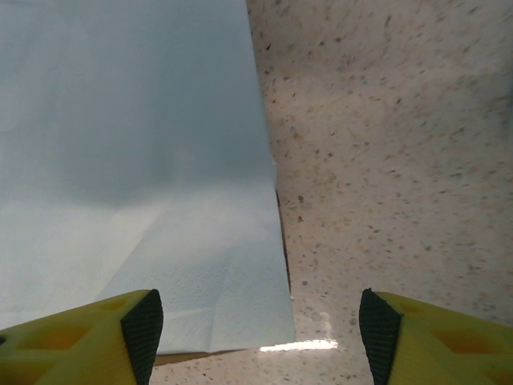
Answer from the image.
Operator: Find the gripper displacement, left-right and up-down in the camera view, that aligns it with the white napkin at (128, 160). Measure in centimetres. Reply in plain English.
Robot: Needs 5.2 cm left and 2.9 cm up to point at the white napkin at (128, 160).
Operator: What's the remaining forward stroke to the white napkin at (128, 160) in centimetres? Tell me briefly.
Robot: 4.4 cm ahead.
